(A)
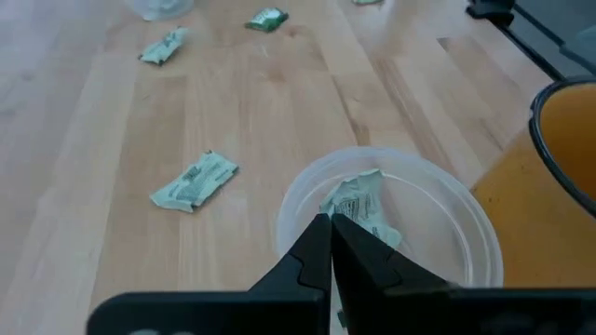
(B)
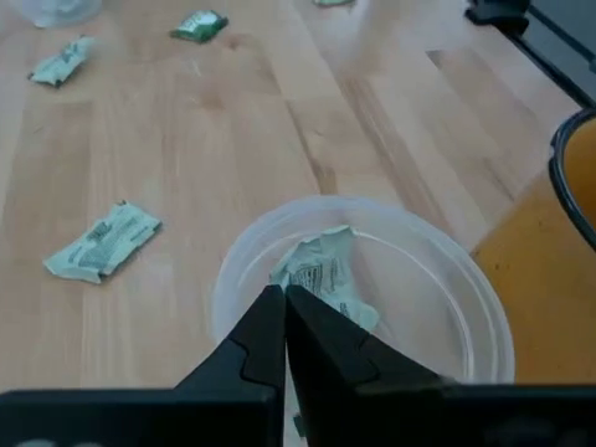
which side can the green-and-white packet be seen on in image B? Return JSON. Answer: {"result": "left"}
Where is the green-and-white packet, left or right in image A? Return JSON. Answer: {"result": "left"}
